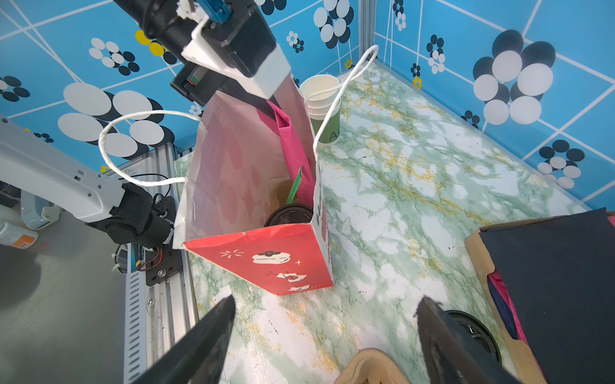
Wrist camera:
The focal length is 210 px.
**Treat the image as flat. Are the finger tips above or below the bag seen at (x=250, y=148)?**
Below

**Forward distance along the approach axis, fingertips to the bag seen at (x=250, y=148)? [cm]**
30.0 cm

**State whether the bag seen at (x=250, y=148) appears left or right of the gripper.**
Left

